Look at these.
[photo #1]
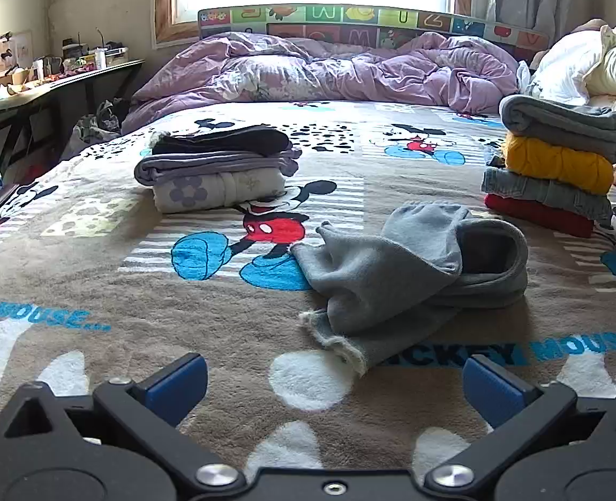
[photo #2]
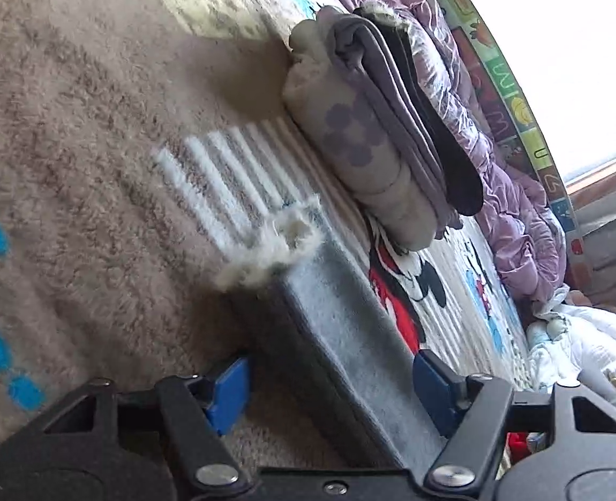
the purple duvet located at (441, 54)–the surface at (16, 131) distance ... 145.9 cm
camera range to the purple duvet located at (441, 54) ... 126.4 cm
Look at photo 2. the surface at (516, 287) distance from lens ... 128.9 cm
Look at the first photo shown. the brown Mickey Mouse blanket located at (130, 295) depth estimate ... 41.2 cm
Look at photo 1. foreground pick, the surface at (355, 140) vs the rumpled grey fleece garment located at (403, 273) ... the rumpled grey fleece garment located at (403, 273)
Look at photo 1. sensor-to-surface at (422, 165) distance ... 78.4 cm
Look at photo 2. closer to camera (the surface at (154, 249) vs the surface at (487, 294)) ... the surface at (154, 249)
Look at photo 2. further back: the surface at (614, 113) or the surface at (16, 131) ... the surface at (614, 113)
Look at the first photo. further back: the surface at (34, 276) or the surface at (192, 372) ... the surface at (34, 276)
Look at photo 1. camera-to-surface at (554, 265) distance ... 46.0 cm
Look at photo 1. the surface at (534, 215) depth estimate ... 56.3 cm
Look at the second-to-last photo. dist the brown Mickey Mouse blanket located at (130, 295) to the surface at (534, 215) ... 58.8 cm
